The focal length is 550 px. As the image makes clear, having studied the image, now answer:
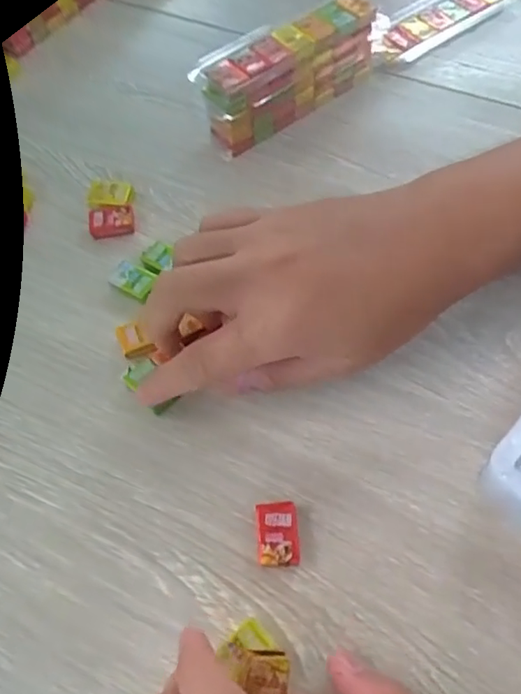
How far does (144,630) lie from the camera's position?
228mm

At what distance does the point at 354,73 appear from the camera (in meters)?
0.370

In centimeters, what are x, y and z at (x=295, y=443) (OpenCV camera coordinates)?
(1.6, 4.5, 26.1)

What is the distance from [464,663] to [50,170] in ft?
1.116

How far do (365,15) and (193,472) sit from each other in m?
0.303

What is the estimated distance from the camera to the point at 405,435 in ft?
0.853

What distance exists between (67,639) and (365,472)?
0.474 ft

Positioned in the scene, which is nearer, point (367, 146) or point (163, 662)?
point (163, 662)

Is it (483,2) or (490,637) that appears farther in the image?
(483,2)

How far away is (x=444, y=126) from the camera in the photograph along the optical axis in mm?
362

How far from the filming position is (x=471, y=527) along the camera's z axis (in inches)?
9.37

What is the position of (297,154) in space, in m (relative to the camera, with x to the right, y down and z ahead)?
(0.024, -0.122, 0.352)

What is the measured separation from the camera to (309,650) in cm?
22.1

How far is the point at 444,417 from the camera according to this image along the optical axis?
0.263m

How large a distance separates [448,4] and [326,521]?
0.393 metres

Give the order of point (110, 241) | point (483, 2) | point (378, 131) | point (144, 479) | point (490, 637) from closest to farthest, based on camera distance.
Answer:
1. point (490, 637)
2. point (144, 479)
3. point (110, 241)
4. point (378, 131)
5. point (483, 2)

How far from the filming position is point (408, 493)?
9.68 inches

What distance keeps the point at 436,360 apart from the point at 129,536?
0.168 m

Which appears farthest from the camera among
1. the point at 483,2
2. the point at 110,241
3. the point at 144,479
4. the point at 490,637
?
the point at 483,2

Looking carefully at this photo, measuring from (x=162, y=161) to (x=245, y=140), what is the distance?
0.055 meters

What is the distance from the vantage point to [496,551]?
0.233 metres

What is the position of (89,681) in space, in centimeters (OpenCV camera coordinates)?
(-6.8, 13.3, 22.1)

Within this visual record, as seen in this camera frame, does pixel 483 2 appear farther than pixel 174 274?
Yes
